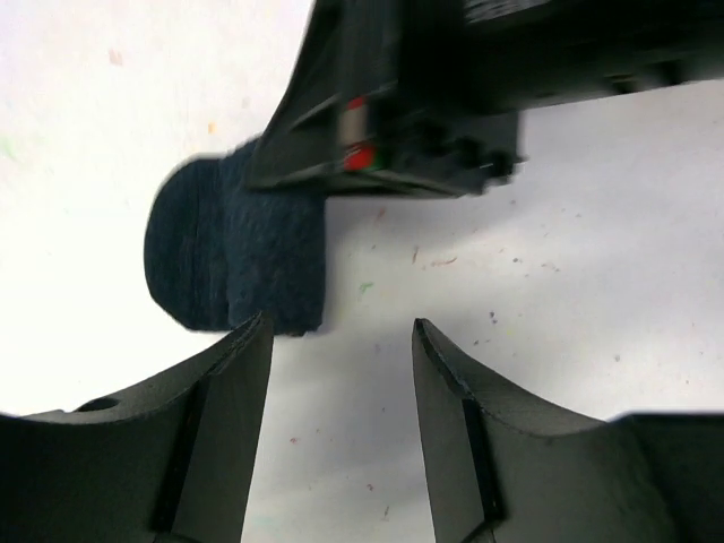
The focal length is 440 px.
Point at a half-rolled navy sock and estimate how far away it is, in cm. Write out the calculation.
Location: (232, 253)
Edges: (145, 238), (325, 238)
Size in pixels = 325 - 145 = 180 px
Real size ≈ 8.1 cm
Depth = focal length * real size / size in pixels = 440 * 8.1 / 180 = 19.8 cm
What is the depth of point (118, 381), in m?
0.195
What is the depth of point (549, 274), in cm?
23.7
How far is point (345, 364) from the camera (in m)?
0.213
